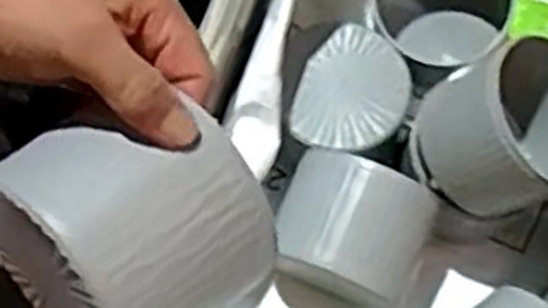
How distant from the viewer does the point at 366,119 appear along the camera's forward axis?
0.754 meters

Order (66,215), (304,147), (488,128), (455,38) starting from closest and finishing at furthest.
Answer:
(66,215)
(488,128)
(304,147)
(455,38)

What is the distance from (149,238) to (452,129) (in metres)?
0.339

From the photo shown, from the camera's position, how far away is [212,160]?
1.326 feet

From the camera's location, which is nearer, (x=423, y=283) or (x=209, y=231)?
(x=209, y=231)

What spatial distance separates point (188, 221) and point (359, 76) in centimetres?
38.5

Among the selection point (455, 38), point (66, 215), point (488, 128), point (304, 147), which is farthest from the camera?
point (455, 38)

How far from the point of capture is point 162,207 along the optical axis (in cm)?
39.6

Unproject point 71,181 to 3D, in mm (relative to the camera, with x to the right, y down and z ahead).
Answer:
(-78, 11, 398)

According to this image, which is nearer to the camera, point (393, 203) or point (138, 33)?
point (138, 33)

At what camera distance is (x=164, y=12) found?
416 mm

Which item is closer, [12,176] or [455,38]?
[12,176]

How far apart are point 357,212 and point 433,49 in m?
0.231

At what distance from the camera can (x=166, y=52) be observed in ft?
1.365

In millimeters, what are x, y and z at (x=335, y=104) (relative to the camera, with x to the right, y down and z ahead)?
(45, -37, 756)

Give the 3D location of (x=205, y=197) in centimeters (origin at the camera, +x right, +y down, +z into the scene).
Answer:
(-2.7, 1.7, 40.1)

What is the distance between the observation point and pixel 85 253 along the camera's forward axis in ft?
1.252

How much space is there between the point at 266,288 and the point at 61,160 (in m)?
0.382

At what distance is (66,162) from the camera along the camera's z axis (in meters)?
0.402

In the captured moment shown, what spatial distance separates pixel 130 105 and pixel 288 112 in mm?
372

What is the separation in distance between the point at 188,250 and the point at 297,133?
14.06 inches

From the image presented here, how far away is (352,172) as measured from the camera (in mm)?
692

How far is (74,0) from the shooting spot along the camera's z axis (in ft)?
1.271
